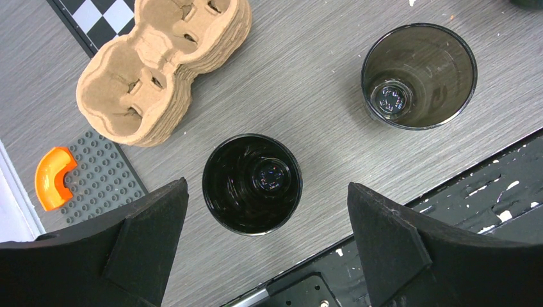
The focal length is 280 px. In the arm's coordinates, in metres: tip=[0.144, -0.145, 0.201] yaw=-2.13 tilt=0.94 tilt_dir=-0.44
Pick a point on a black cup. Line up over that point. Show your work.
Black cup: pixel (251, 181)
Where the gripper would land: (294, 179)
Gap right in the image ≈ -0.050 m
Gap up in the image ≈ -0.003 m
Image right, in the arm's axes = (cos(yaw), sin(yaw)) = (cos(-2.13), sin(-2.13)) = (-0.531, -0.848)
Image up, in the arm's axes = (-sin(yaw), cos(yaw)) = (0.848, -0.531)
Move = gap right × image right + gap up × image up = -0.050 × (-0.531, -0.848) + (-0.003) × (0.848, -0.531) = (0.024, 0.044) m
Target = tip + move = (0.144, -0.145) + (0.024, 0.044) = (0.168, -0.101) m
Length of the move = √(0.024² + 0.044²) = 0.050 m
Lined up to begin with (within 0.02 m)? 0.050 ≥ 0.02, so no
